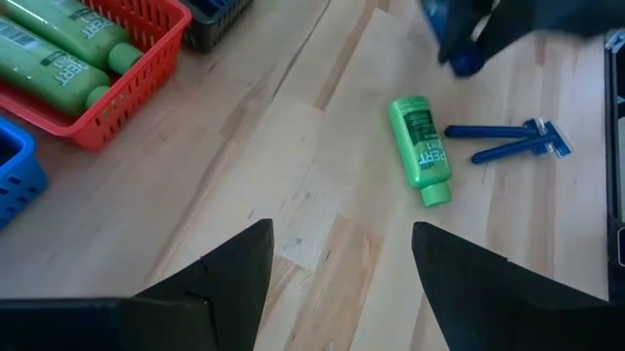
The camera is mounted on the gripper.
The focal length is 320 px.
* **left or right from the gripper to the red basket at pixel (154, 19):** left
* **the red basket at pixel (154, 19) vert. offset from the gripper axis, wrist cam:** up 9 cm
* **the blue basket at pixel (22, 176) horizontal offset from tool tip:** left 17 cm
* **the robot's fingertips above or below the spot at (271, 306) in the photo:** above
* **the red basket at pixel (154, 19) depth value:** 23 cm
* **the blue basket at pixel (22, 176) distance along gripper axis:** 6 cm
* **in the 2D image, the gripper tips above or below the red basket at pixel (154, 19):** below
